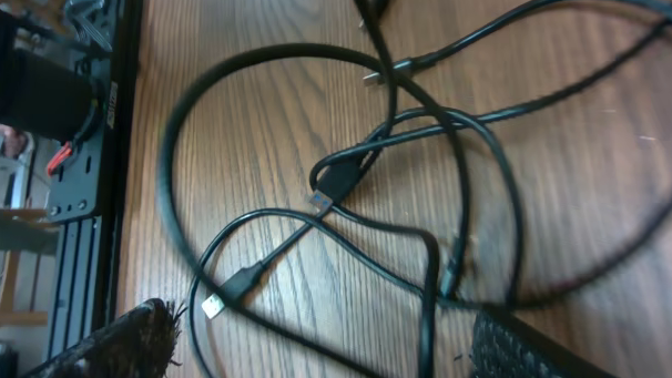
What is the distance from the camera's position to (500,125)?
0.636 feet

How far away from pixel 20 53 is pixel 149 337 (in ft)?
0.985

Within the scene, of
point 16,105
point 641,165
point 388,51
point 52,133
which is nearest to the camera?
point 641,165

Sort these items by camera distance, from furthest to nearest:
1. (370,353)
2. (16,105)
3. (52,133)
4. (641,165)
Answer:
1. (52,133)
2. (16,105)
3. (370,353)
4. (641,165)

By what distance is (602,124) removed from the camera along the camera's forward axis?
17.4 cm

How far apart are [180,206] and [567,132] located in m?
0.266

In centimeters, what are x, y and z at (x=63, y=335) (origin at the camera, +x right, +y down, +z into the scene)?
(-22.0, 11.9, 28.4)

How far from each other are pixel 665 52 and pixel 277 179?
0.714 ft

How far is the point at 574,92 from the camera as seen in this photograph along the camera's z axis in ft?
0.595

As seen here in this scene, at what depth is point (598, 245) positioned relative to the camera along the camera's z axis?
0.538 feet

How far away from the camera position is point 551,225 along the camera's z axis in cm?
17.4

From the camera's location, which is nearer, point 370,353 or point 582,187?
point 582,187

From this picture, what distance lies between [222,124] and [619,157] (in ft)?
0.835

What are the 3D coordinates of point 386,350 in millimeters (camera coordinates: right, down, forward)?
(27, 87, 194)

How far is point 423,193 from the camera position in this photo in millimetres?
204

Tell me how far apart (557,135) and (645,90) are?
0.134ft

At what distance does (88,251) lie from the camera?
0.296 m

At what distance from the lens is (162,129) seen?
31.8 cm

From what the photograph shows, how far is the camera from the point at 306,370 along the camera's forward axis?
0.690 ft

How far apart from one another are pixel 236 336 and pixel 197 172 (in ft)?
0.426

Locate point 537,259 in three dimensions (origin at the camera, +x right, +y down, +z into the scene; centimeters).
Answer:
(9.6, 3.4, 17.3)

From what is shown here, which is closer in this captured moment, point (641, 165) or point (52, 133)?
point (641, 165)

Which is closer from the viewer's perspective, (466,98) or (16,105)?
(466,98)
